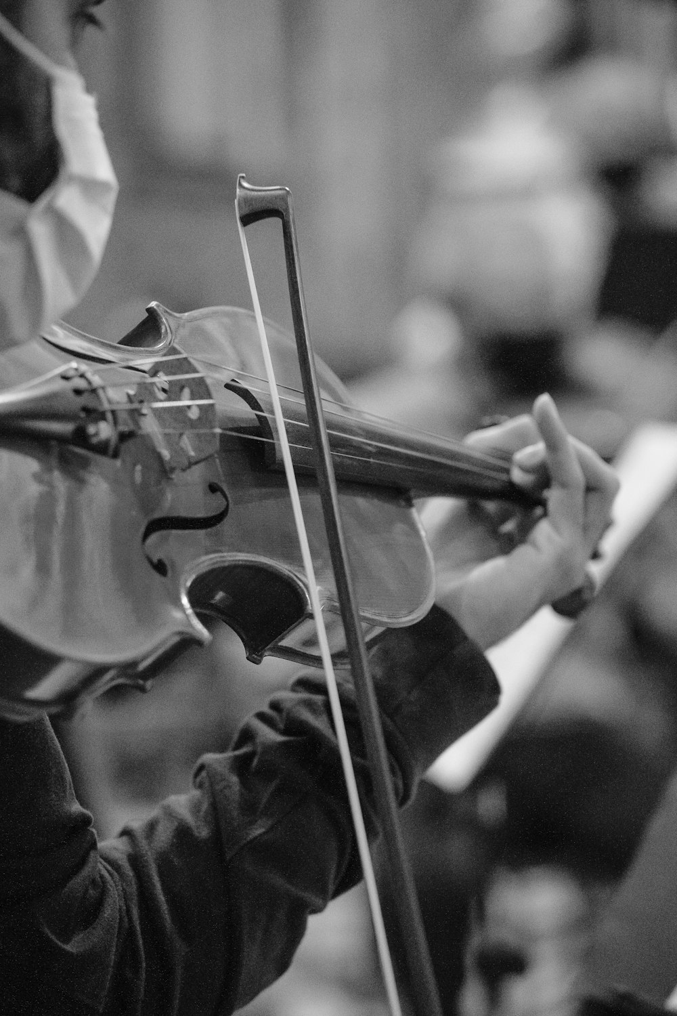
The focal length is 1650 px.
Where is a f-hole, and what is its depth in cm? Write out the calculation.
Pixel: (184, 525)
Endpoints: (144, 554), (227, 494)
Size in pixels = √((227 - 144)² + (554 - 494)²) = 102 px
True size ≈ 4.5 cm
Distance = focal length · true size / size in pixels = 1650 · 4.5 / 102 = 72.8 cm
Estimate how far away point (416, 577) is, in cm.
84.4
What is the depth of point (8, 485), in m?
0.660
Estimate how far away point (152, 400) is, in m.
0.735
